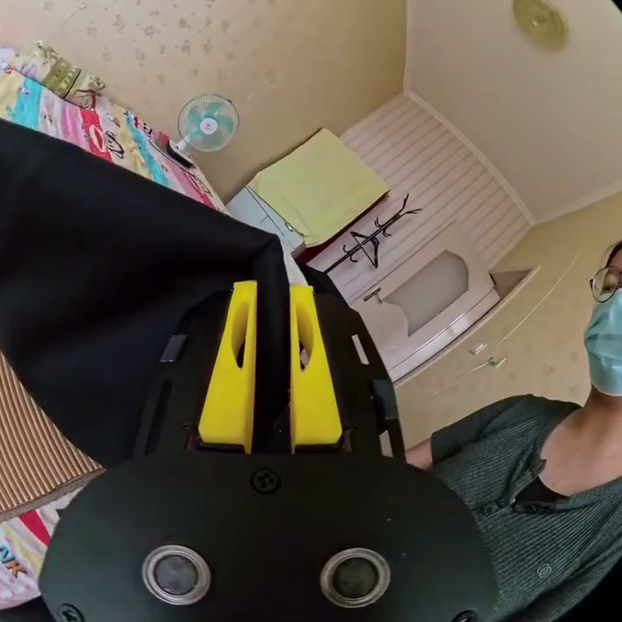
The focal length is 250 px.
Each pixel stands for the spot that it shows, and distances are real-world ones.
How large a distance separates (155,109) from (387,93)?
9.014ft

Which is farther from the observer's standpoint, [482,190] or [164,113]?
[482,190]

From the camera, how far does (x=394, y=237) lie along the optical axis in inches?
103.06

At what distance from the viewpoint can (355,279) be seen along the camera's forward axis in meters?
2.72

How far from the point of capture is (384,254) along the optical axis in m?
2.65

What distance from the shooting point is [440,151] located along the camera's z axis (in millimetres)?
2435

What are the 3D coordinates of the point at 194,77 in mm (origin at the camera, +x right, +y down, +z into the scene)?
(-711, -1520, 1041)

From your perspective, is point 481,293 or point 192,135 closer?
point 192,135

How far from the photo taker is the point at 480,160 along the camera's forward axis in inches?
92.95

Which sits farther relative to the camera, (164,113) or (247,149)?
(247,149)

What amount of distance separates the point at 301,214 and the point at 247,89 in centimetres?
128.3

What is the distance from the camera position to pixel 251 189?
7.753 feet

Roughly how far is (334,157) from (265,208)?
3.116ft

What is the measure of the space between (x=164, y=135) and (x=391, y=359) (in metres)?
3.06

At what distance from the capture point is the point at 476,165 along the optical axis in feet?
7.81

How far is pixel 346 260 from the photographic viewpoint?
2.71 metres

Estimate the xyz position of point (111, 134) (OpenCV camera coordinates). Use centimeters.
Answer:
(-89.9, -80.6, 70.5)

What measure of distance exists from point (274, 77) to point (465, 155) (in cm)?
242.1

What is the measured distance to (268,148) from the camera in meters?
2.14

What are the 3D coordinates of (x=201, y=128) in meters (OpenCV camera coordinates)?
(-0.669, -1.149, 1.198)

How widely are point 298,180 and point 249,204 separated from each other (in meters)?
0.58
